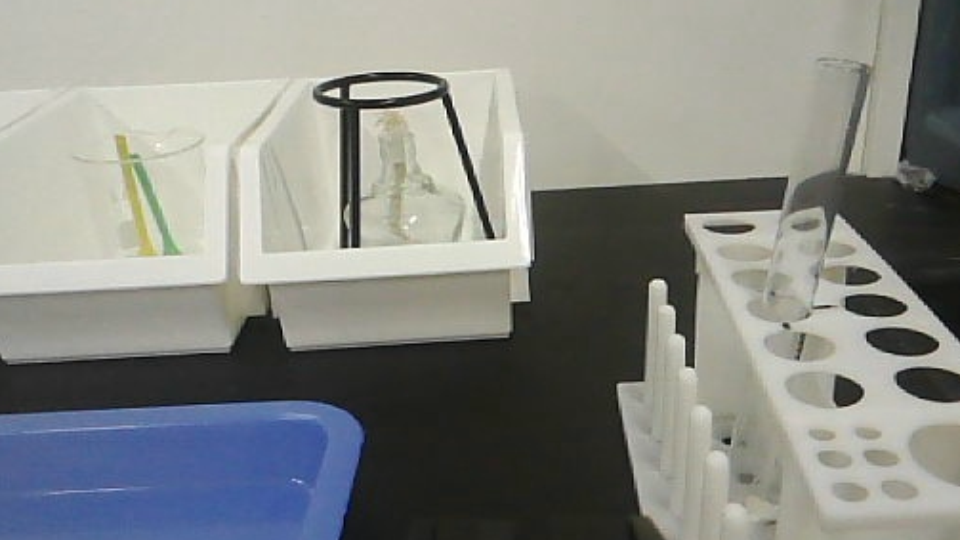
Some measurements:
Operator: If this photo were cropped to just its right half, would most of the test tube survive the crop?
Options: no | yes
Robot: yes
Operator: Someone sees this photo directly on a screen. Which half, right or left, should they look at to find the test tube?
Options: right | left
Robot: right
